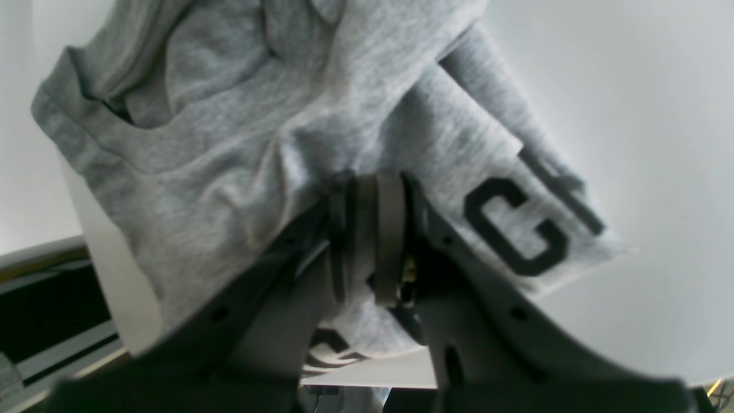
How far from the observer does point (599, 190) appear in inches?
4.49

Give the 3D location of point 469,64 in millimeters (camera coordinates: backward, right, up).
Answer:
(-120, 39, 54)

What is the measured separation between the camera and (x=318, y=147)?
0.119 meters

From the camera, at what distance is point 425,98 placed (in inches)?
4.51

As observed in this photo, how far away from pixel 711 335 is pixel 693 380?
2.0 centimetres

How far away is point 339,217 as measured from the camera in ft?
0.303

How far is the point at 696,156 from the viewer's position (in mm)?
100

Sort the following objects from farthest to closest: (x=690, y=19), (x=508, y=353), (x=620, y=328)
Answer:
(x=620, y=328) → (x=690, y=19) → (x=508, y=353)

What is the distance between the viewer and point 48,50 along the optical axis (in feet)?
0.743

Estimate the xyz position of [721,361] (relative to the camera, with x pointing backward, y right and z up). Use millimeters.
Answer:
(-107, 128, -56)

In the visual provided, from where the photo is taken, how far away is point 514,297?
67 mm

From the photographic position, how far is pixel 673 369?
0.114 meters

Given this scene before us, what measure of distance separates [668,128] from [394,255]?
3.99 inches

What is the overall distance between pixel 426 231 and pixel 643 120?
87 mm

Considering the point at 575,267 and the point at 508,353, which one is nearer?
the point at 508,353

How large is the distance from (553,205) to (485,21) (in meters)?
0.074

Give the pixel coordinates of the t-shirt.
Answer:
[229, 143]

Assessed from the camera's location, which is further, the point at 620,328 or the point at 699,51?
the point at 620,328
